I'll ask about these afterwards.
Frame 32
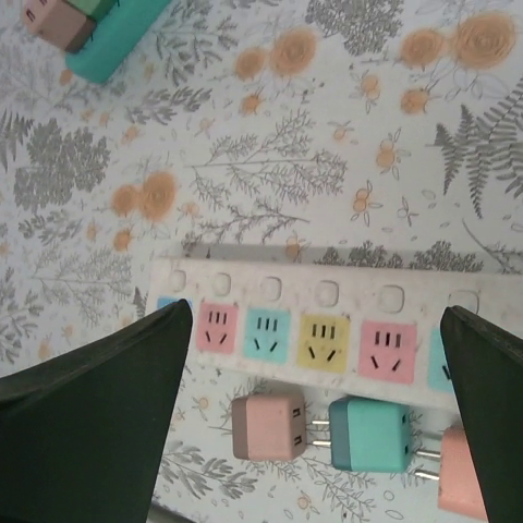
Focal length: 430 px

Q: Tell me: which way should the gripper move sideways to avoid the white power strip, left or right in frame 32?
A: Left.
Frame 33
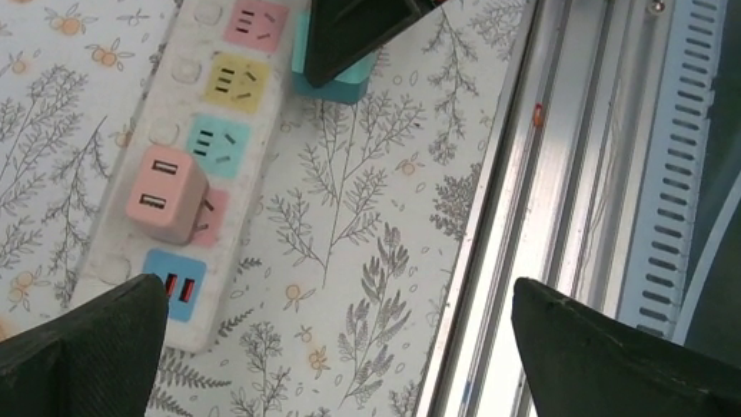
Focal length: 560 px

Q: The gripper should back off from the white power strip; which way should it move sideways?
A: Right.
